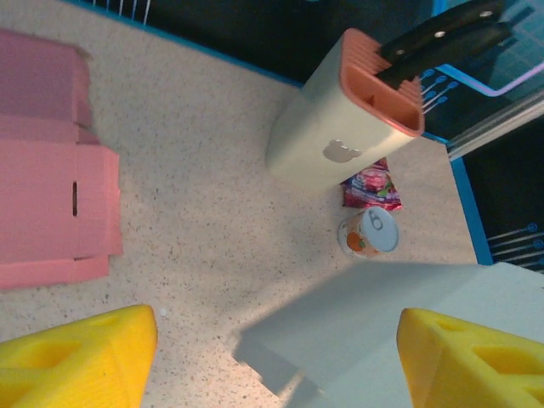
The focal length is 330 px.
Find the distance between point 182,143 and the camera. Answer in centimeters.
~47.5 cm
How far is point 87,166 from me, looking through this camera in centimeters?
~36.8 cm
Point 228,268 is how far from the camera in centimeters?
~43.8 cm
Find the depth of point 467,367. Answer in centimeters.
~6.1 cm
Looking at this photo, what's the depth of point 206,21 in centimeters?
~54.1 cm
